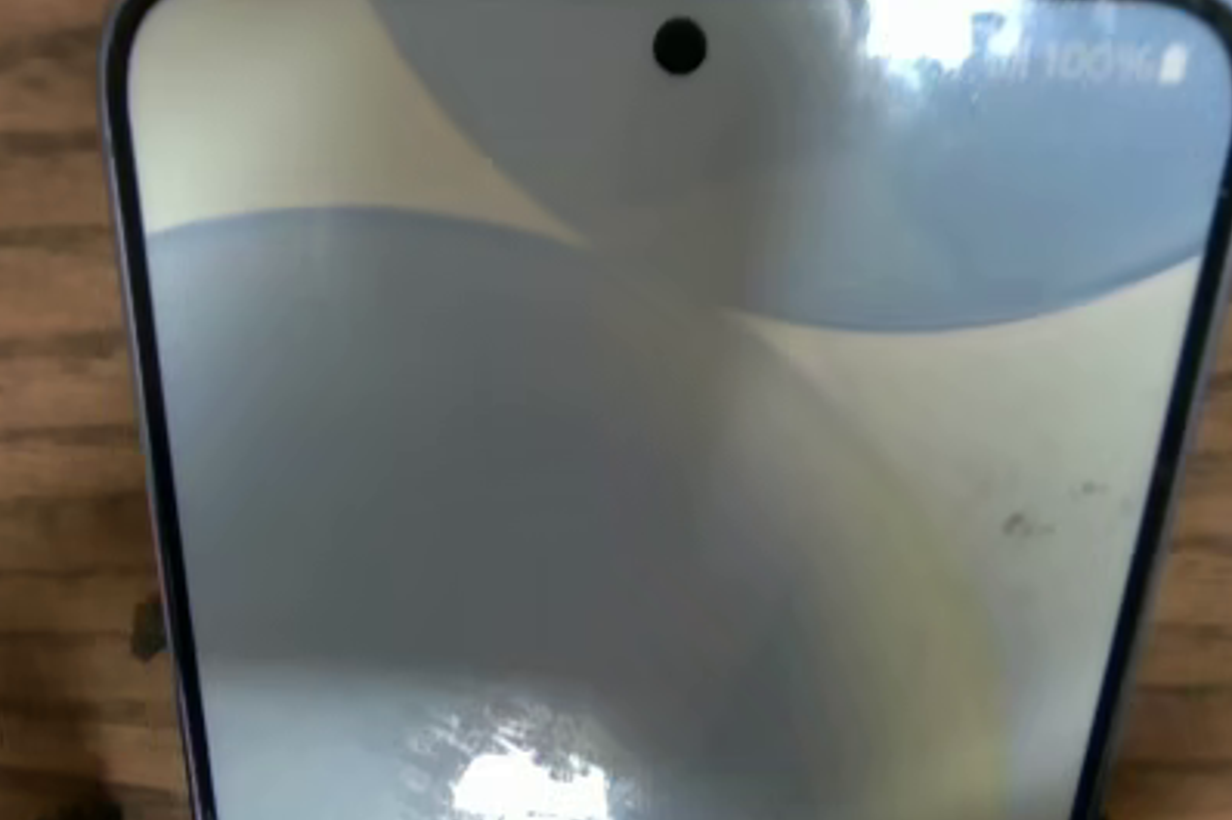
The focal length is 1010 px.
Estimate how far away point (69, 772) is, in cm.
9.3
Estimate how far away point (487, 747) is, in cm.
8.2
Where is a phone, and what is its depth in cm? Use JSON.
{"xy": [676, 273], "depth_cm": 6.8}
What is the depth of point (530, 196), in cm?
6.7
